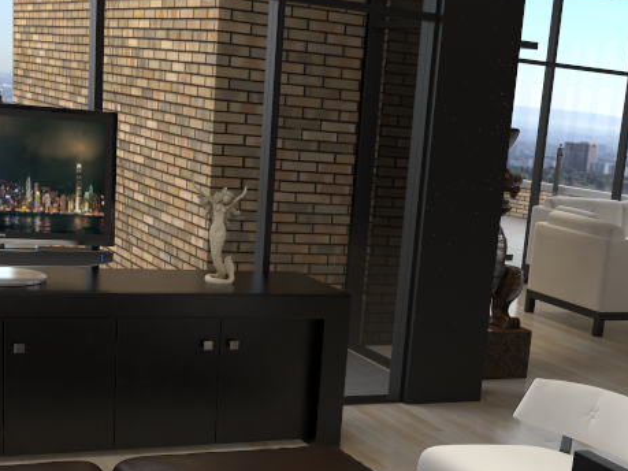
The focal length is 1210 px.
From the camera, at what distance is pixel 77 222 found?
17.5ft

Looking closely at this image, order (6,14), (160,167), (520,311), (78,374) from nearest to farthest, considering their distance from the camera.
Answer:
(78,374) → (6,14) → (160,167) → (520,311)

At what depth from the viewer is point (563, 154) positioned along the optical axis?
1173cm

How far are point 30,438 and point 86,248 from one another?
87 centimetres

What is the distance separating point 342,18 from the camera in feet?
20.5

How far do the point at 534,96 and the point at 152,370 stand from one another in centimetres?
701

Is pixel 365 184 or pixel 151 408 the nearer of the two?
pixel 151 408

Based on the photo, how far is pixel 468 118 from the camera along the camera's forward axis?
6.51 metres

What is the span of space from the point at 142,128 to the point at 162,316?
1.08m

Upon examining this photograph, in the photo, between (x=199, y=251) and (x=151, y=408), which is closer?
(x=151, y=408)

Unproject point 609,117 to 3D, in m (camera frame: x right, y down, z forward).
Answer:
(2.87, -1.15, 11.89)

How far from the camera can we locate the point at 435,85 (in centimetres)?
640

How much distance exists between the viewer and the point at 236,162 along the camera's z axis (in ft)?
20.1

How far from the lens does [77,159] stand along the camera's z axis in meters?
5.31

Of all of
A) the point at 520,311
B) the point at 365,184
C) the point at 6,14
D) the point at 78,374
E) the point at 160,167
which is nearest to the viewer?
the point at 78,374

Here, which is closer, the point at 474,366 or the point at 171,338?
the point at 171,338

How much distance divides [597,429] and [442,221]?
2383 mm

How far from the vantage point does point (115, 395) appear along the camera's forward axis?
529 centimetres

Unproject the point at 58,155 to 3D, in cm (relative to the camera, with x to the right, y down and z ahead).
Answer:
(-105, -31, 527)

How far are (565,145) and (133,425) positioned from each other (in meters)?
7.36

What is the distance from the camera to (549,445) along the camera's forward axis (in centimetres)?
599

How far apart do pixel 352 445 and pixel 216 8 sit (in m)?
2.14

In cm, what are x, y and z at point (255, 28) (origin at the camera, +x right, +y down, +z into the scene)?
(-27, -97, 607)
